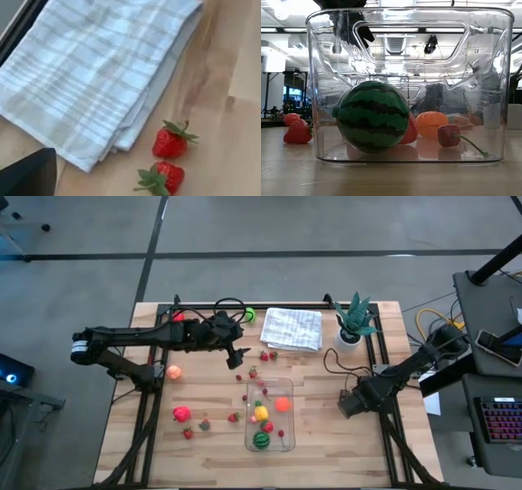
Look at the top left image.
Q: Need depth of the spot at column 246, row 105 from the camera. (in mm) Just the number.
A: 389
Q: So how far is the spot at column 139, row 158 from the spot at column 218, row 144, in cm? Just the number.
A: 8.7
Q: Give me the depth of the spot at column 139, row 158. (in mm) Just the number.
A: 368
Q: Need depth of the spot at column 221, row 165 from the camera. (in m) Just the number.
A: 0.353
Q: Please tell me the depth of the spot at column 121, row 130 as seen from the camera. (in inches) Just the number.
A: 14.4
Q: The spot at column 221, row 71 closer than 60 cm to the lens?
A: Yes.
